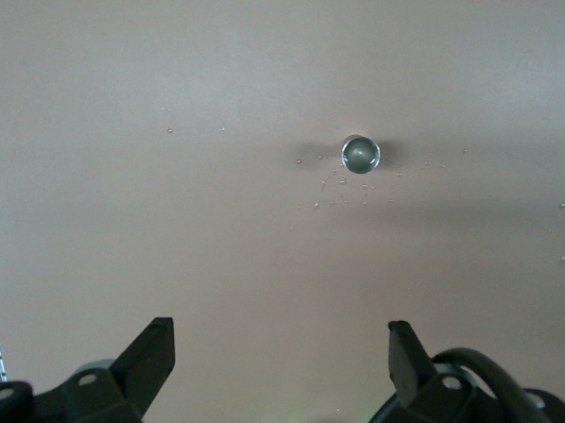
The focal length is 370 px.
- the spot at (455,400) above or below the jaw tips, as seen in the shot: below
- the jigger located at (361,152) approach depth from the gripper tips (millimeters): 314
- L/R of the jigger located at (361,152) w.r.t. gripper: right
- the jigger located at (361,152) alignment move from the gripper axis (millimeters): 81 right and 97 up
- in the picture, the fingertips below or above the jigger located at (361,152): below
